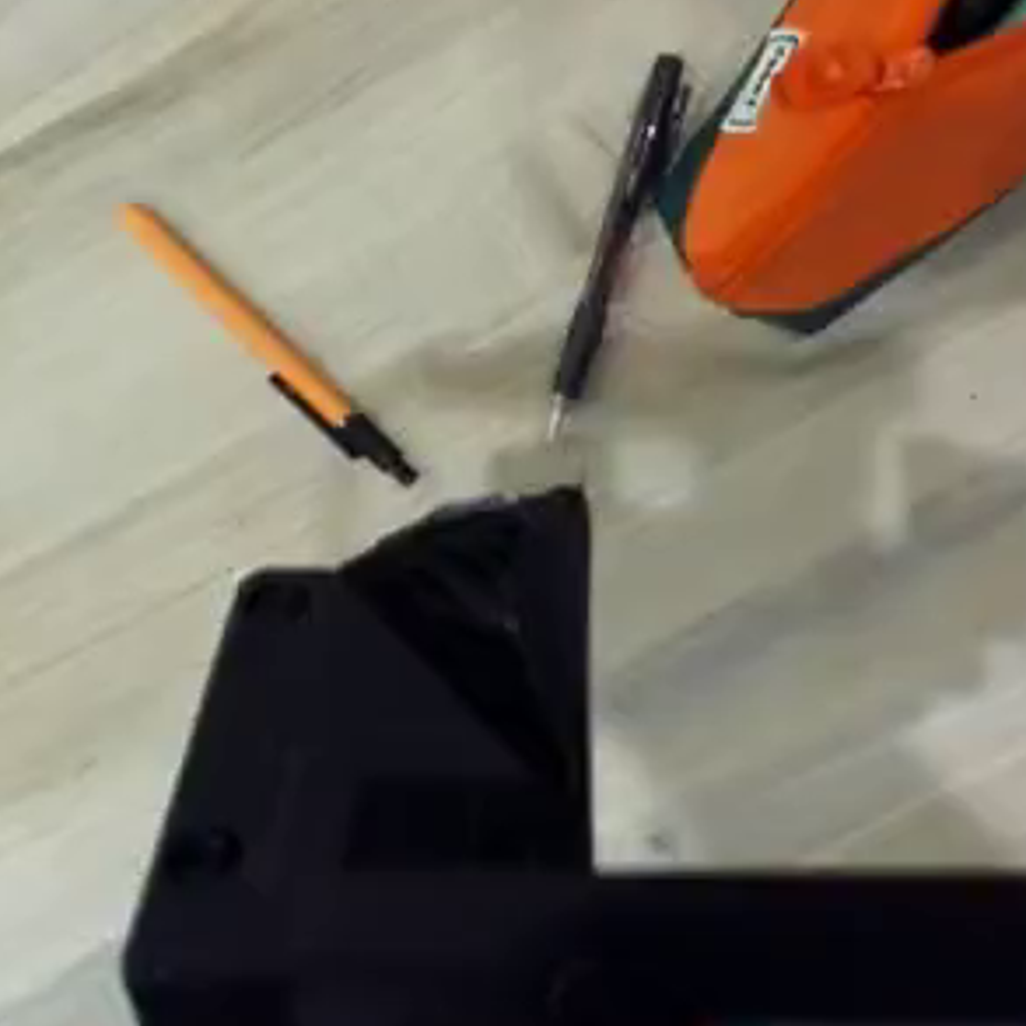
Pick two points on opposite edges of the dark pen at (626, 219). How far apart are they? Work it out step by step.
Real span ≈ 13.7 cm
Edges: (562, 427), (676, 59)
Span in the image = sqrt((676 - 562)^2 + (427 - 59)^2) = 385 px
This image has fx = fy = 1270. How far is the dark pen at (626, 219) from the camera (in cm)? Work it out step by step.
Distance = focal length * real span / span in the image = 1270 * 13.7 / 385 = 45.2 cm
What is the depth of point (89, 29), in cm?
46.9
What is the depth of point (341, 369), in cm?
46.5
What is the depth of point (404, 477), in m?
0.46
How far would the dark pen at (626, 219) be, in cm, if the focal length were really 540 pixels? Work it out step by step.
Distance = focal length * real span / span in the image = 540 * 13.7 / 385 = 19.2 cm
